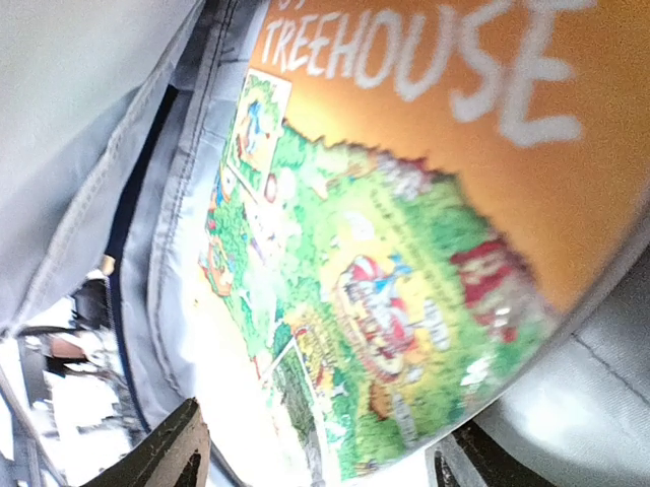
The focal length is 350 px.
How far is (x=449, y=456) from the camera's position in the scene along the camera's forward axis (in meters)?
0.076

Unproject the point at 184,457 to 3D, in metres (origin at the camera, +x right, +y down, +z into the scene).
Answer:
(-0.035, 0.058, 0.077)

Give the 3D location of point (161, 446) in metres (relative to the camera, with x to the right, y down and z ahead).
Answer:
(-0.037, 0.048, 0.068)

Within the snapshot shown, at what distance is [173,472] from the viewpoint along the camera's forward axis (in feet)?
0.232

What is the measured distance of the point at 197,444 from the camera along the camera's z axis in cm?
8.7

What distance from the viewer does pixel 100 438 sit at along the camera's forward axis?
8.166ft

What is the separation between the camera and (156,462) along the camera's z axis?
63mm

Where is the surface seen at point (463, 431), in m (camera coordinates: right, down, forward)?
(0.036, 0.046, 0.072)

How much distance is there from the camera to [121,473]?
0.180 ft

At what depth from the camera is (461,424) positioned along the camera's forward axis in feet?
0.226

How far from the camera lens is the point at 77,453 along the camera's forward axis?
233.1 cm

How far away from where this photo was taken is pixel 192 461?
0.083 metres
